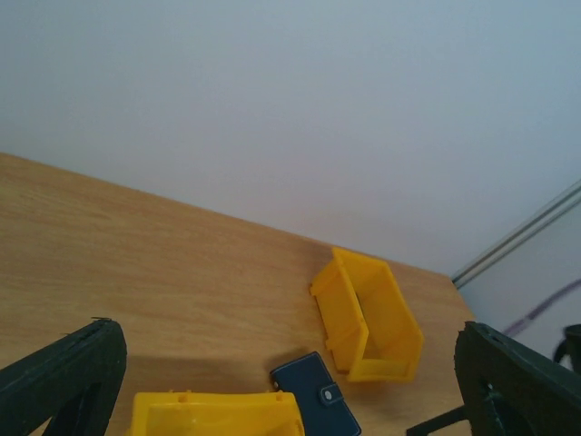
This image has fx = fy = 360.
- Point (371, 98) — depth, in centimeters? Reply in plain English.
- The distance between the lens and point (371, 98) is 48.6 centimeters.
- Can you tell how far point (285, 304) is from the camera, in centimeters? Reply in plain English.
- From the lens, point (285, 304) is about 50.8 centimeters away.
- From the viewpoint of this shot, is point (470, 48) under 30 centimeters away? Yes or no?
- No
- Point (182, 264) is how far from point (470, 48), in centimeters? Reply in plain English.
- Going straight from point (470, 48) to point (182, 264) covers 47.1 centimeters.
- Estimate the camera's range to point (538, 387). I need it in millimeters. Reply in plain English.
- From the lens, point (538, 387) is about 64 millimeters away.
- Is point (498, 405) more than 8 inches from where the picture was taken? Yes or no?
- No
